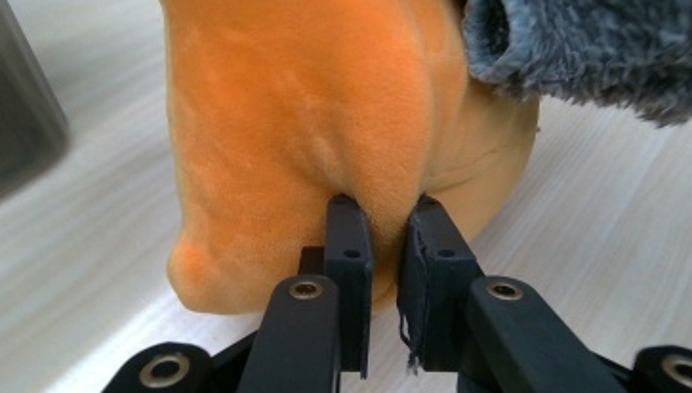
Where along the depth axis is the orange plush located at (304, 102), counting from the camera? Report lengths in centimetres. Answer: Maybe 8.7 cm.
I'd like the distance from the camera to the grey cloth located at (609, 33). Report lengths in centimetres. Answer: It's roughly 9.0 cm from the lens.
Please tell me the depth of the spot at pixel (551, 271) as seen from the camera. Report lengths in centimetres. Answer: Roughly 18.0 cm from the viewpoint.
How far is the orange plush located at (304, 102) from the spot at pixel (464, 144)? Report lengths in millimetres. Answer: Estimated: 43 mm.
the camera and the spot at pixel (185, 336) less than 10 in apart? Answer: yes
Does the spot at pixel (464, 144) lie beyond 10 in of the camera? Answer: no
